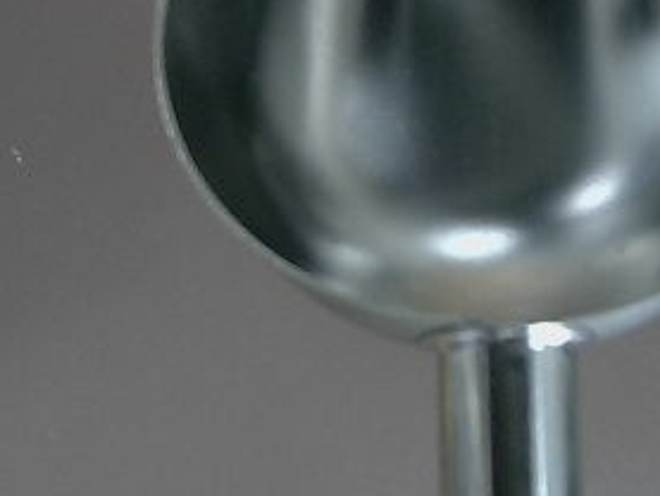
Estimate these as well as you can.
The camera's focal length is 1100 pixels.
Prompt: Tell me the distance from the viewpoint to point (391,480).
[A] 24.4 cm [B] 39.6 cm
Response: B

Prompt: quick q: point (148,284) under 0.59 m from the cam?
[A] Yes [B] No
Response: A

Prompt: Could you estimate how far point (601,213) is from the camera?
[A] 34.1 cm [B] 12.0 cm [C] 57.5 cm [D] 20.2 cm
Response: B

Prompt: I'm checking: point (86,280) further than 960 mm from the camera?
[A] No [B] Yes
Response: A

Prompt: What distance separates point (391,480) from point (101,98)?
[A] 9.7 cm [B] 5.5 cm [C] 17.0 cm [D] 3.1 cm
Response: C

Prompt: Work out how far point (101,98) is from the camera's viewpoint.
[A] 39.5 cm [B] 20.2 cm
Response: A

